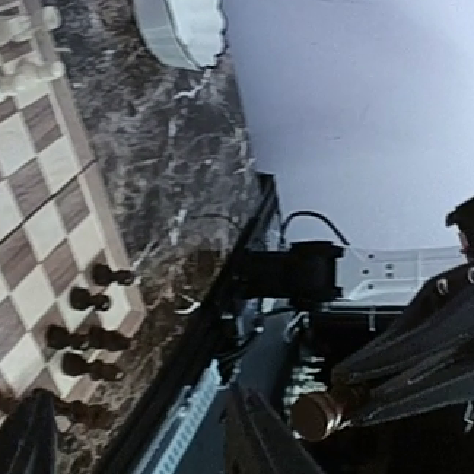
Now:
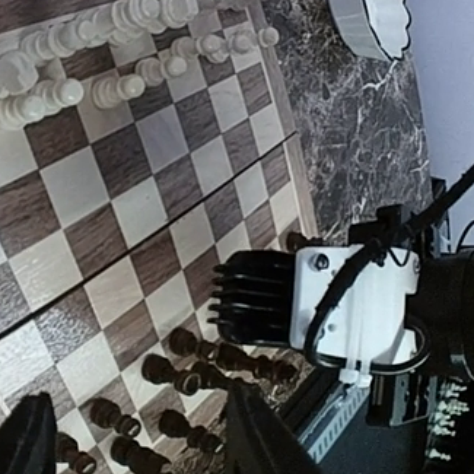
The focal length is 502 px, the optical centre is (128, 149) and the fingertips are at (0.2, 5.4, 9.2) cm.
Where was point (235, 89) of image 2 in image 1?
[19, 128]
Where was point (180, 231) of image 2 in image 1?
out of view
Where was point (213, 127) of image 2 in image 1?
out of view
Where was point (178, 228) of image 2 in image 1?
out of view
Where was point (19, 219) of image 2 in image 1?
out of view
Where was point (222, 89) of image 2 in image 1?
[3, 130]
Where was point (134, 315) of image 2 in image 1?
out of view
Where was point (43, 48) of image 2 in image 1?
out of view
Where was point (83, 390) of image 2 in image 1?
out of view
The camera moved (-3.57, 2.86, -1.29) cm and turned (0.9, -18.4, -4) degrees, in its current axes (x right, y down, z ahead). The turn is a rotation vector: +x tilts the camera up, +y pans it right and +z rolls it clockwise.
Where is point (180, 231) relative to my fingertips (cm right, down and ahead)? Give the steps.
Same point in image 1: out of view, so can't triangulate
Depth by eye ≈ 27.6 cm
Right of the camera = (x − centre x) × depth ÷ focal length = (180 − 128) × 27.6 ÷ 502 = 2.9 cm
Down from the camera = (y − centre y) × depth ÷ focal length = (231 − 149) × 27.6 ÷ 502 = 4.5 cm
From the fingertips = (right, down, depth) − fingertips = (2.9, 4.5, 27.6) − (0.2, 5.4, 9.2) = (2.7, -0.9, 18.4) cm
Between the fingers? no
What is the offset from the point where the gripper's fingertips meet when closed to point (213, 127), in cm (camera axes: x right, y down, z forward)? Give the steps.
Same point in image 1: out of view, so can't triangulate
Depth by eye ≈ 29.7 cm
Right of the camera = (x − centre x) × depth ÷ focal length = (213 − 128) × 29.7 ÷ 502 = 5.0 cm
Down from the camera = (y − centre y) × depth ÷ focal length = (127 − 149) × 29.7 ÷ 502 = -1.3 cm
From the fingertips = (right, down, depth) − fingertips = (5.0, -1.3, 29.7) − (0.2, 5.4, 9.2) = (4.8, -6.7, 20.5) cm
Between the fingers? no
